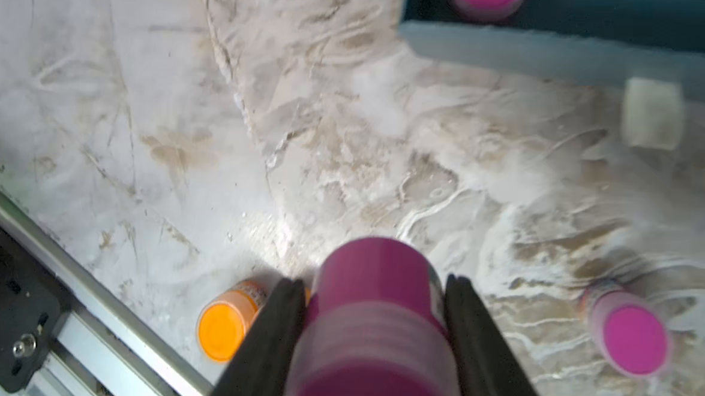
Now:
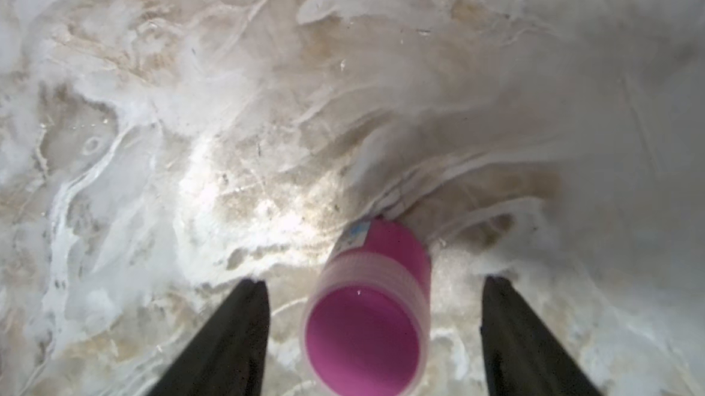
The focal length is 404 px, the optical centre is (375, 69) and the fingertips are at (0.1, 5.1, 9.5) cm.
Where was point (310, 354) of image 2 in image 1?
[603, 339]
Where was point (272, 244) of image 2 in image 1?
[541, 280]
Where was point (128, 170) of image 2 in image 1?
[457, 213]
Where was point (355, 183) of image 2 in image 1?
[601, 256]
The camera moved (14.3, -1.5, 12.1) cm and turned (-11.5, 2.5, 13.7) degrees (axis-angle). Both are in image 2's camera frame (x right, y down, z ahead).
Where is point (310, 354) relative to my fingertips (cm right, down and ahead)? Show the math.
Match in image 1: (603, 339)
Lens distortion: small
With the camera's turn undone = (603, 339) rotated by (11.5, -2.5, -13.7) degrees = (603, 180)
Disparity in x = 603 − 310 = 293 px
Pixels from centre = 603 − 375 = 228 px
Depth = (focal length × move right − pixels from centre × move ahead) / disparity = (404 × 14.3 − 228 × 12.1) / 293 = (5777.2 − 2758.8) / 293 = 3018.4 / 293 = 10.3 cm
Right of the camera ≈ -1.6 cm
Down from the camera ≈ 6.8 cm
Offset = (right, down, depth) − fingertips = (-1.6, 6.8, 10.3) − (0.1, 5.1, 9.5) = (-1.7, 1.7, 0.8) cm
Between the fingers? no
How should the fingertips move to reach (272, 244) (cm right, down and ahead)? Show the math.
Match in image 1: (541, 280)
Lens distortion: small
With the camera's turn undone = (541, 280) rotated by (11.5, -2.5, -13.7) degrees = (542, 145)
Disparity in x = 542 − 272 = 270 px
Pixels from centre = 542 − 375 = 167 px
Depth = (focal length × move right − pixels from centre × move ahead) / disparity = (404 × 14.3 − 167 × 12.1) / 270 = (5777.2 − 2020.7) / 270 = 3756.5 / 270 = 13.9 cm
Right of the camera ≈ -3.5 cm
Down from the camera ≈ 5.6 cm
Offset = (right, down, depth) − fingertips = (-3.5, 5.6, 13.9) − (0.1, 5.1, 9.5) = (-3.6, 0.5, 4.4) cm
Between the fingers? no
